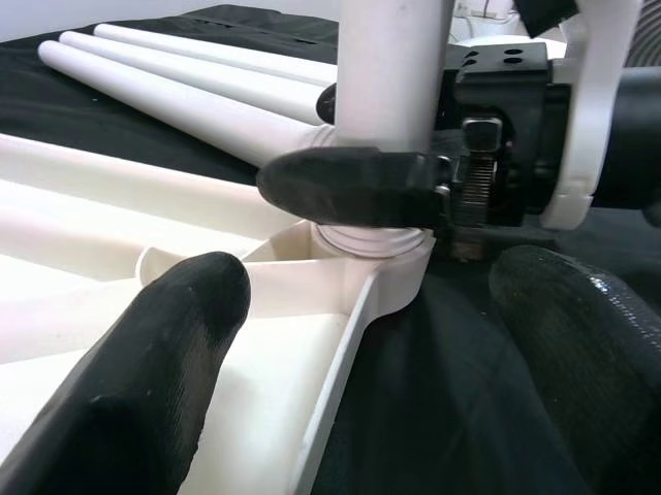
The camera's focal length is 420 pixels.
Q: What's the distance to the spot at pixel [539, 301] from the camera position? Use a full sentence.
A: The distance from the camera to the spot at pixel [539, 301] is 8.1 centimetres.
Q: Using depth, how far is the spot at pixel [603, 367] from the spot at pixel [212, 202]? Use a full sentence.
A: In the real scene, the spot at pixel [603, 367] and the spot at pixel [212, 202] are separated by 17.0 centimetres, point to point.
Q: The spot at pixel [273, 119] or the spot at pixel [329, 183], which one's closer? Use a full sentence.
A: Checking the spot at pixel [329, 183] against the spot at pixel [273, 119], the one with less depth is the spot at pixel [329, 183].
